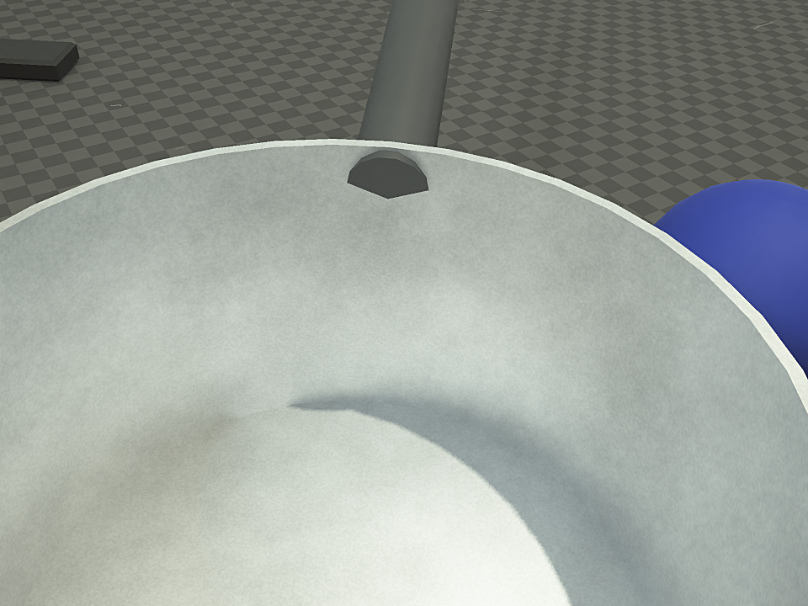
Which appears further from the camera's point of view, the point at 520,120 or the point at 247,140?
the point at 520,120

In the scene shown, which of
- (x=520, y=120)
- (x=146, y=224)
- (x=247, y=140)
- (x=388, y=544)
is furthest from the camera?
(x=520, y=120)

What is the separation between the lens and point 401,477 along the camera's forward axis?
0.761 feet

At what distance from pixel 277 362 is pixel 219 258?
0.043 m

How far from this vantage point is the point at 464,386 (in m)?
0.240

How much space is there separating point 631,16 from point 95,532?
48.3 cm

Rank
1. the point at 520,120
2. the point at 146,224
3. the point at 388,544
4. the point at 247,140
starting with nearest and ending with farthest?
1. the point at 146,224
2. the point at 388,544
3. the point at 247,140
4. the point at 520,120

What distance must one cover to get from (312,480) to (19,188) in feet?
0.707

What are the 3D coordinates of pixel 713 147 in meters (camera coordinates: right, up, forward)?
(0.158, 0.079, 0.402)

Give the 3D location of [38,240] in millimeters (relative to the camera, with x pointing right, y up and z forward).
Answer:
(-81, 14, 174)

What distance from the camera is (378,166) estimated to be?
199mm

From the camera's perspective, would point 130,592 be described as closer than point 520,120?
Yes

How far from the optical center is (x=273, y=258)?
21.6 cm

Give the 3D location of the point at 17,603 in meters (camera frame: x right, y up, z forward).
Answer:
(-0.095, -0.074, 0.194)

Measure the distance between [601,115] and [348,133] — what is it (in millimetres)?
138

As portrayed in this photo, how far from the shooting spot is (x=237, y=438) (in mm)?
241

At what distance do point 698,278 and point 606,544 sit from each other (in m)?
0.089

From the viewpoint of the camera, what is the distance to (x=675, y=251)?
0.168 m

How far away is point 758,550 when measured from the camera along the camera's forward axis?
0.145m

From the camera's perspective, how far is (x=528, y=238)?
0.199 m

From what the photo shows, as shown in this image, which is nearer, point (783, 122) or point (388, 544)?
point (388, 544)

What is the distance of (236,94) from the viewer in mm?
431

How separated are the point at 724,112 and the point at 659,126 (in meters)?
0.045
